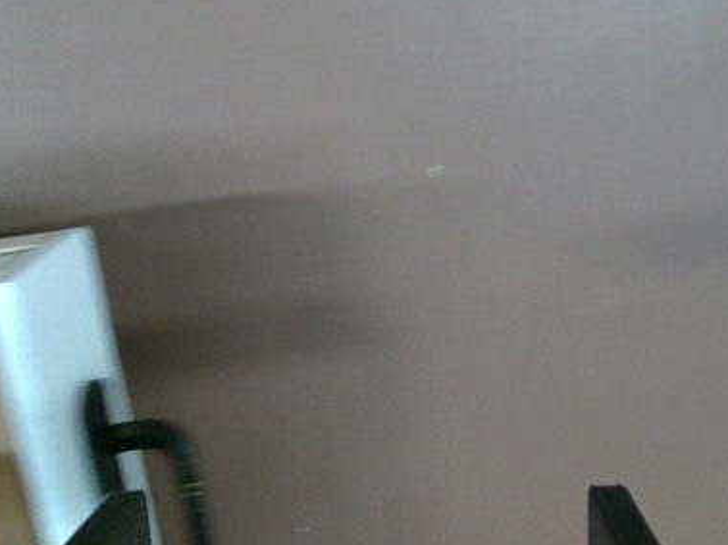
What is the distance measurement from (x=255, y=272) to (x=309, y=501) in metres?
0.151

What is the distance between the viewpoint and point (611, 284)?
0.439m

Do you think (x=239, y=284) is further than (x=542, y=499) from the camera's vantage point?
No

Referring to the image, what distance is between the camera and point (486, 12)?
0.394 metres

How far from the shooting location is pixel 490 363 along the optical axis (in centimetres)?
45.2

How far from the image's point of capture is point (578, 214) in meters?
0.426

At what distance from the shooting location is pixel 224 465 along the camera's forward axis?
46.7 cm

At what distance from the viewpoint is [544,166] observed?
41.8 cm

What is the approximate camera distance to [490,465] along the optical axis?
0.471 m

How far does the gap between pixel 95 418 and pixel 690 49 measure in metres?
0.353

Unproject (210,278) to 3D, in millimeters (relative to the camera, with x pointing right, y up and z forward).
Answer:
(-87, -3, 434)

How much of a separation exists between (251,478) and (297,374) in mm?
74

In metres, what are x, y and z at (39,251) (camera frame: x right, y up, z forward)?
(-0.118, 0.008, 0.281)

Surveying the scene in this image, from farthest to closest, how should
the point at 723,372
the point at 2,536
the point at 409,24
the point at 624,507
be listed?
the point at 723,372 > the point at 409,24 > the point at 2,536 > the point at 624,507

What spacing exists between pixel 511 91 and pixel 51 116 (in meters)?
0.250

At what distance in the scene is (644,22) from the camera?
0.396 metres

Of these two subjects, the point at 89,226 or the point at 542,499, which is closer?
the point at 89,226
